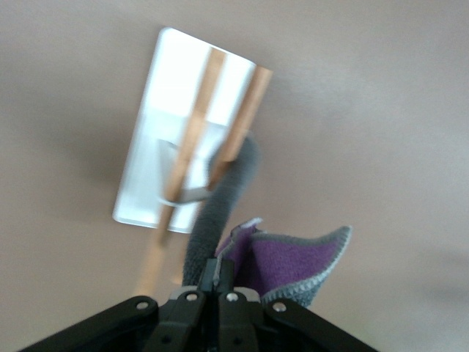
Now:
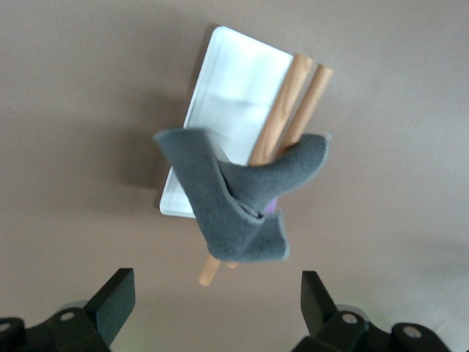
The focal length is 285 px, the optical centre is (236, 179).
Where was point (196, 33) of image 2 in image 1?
[143, 34]
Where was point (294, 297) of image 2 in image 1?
hidden
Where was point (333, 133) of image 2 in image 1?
[305, 146]
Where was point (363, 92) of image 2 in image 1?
[337, 103]
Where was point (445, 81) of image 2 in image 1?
[432, 93]
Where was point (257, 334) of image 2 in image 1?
out of view
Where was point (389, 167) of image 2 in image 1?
[374, 185]
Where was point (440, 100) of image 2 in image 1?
[428, 114]
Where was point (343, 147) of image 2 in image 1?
[318, 161]
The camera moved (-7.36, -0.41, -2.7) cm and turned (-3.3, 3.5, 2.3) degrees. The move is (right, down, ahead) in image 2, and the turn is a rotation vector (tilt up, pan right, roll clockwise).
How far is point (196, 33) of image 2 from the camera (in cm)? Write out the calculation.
Match in image 1: (143, 34)
Lens distortion: small
Without the rotation = (143, 34) rotated by (3.3, -3.5, -2.3) degrees = (113, 13)
Shift in x = 113 - 196 = -83 px
Pixels from centre = 113 - 236 = -123 px
Depth = (focal length * move right - pixels from centre * move ahead) / shift = (285 * (-7.36) - (-123) * (-2.7)) / (-83) = (-2097.6 - 332.1) / (-83) = -2429.7 / (-83) = 29.3 cm
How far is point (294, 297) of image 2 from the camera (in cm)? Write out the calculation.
Match in image 1: hidden, so can't triangulate
Estimated depth: about 61.4 cm
